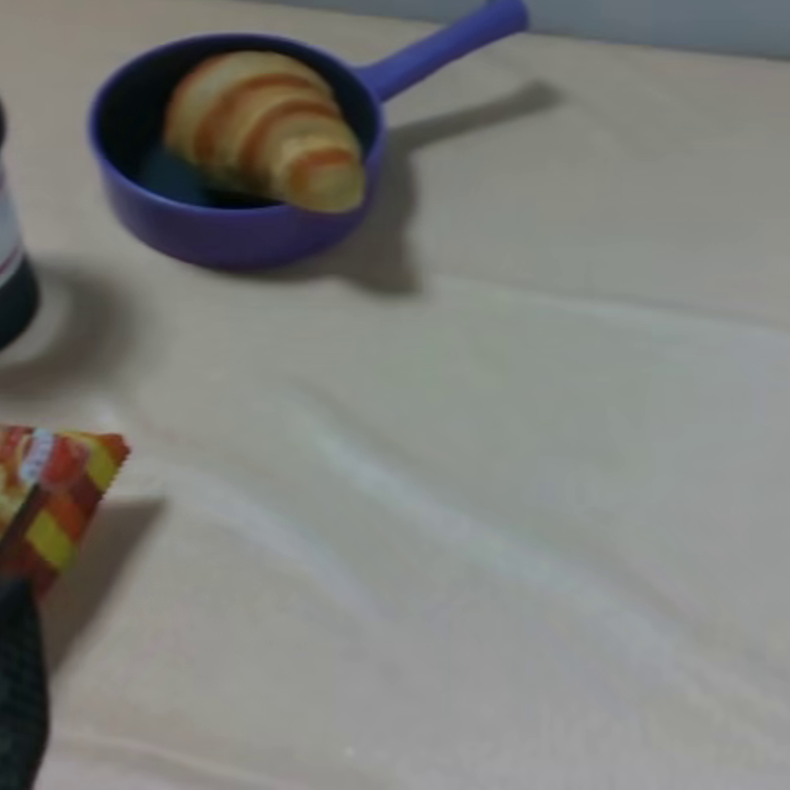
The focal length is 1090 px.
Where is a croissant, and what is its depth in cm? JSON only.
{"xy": [253, 119], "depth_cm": 49.8}
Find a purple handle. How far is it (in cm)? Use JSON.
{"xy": [500, 18], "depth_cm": 59.2}
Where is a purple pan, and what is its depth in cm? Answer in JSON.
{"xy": [205, 226], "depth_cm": 50.3}
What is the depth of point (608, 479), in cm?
45.9
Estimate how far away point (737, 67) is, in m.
0.668
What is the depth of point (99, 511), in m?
0.431
